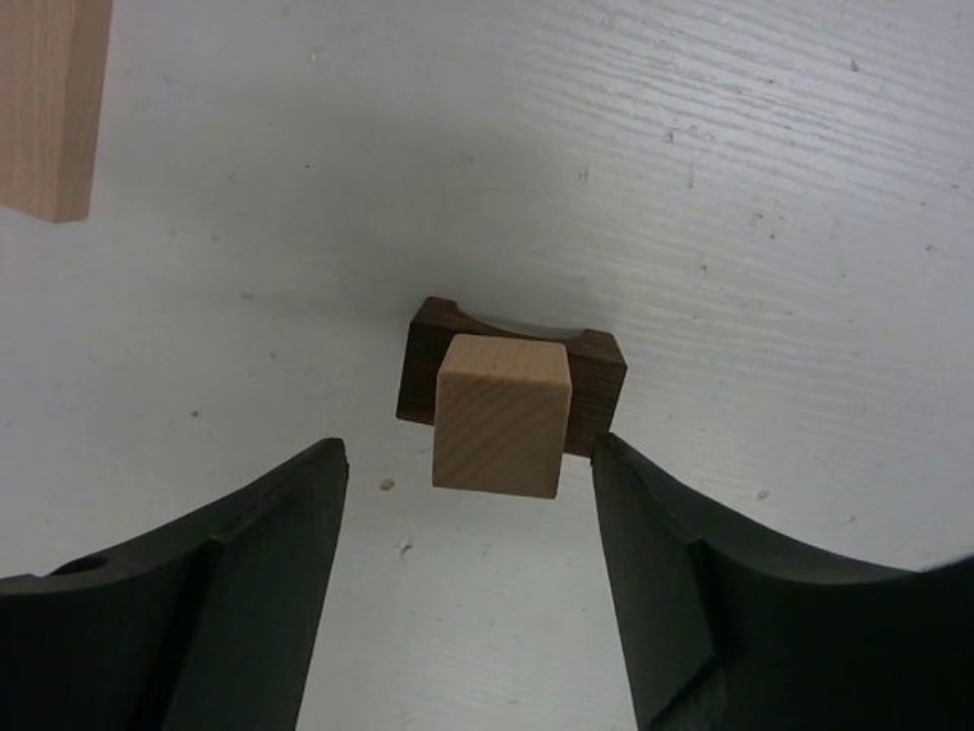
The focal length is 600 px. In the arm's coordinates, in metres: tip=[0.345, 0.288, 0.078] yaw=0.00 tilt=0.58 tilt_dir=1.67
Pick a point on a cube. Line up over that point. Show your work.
Cube: at (502, 387)
Going straight down, the gripper lands at: (468, 447)
Offset right in the image ≈ 0.010 m
Offset up in the image ≈ 0.020 m
Image right, in the arm's axes = (cos(yaw), sin(yaw)) = (cos(0.00), sin(0.00)) = (1.000, 0.000)
Image up, in the arm's axes = (-sin(yaw), cos(yaw)) = (0.000, 1.000)
Move = offset right * image right + offset up * image up = 0.010 * (1.000, 0.000) + 0.020 * (0.000, 1.000) = (0.010, 0.020) m
Target = tip + move = (0.345, 0.288) + (0.010, 0.020) = (0.355, 0.308) m
Distance to move = sqrt(0.010^2 + 0.020^2) = 0.022 m
Lined up before the move (within 0.02 m)? 0.022 >= 0.02, so no
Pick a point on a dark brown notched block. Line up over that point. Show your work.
Dark brown notched block: at (597, 364)
Going straight down, the gripper lands at: (468, 447)
Offset right in the image ≈ 0.033 m
Offset up in the image ≈ 0.016 m
Image right, in the arm's axes = (cos(yaw), sin(yaw)) = (cos(0.00), sin(0.00)) = (1.000, 0.000)
Image up, in the arm's axes = (-sin(yaw), cos(yaw)) = (0.000, 1.000)
Move = offset right * image right + offset up * image up = 0.033 * (1.000, 0.000) + 0.016 * (0.000, 1.000) = (0.033, 0.016) m
Target = tip + move = (0.345, 0.288) + (0.033, 0.016) = (0.378, 0.304) m
Distance to move = sqrt(0.033^2 + 0.016^2) = 0.037 m
Lined up before the move (within 0.02 m)? 0.037 >= 0.02, so no
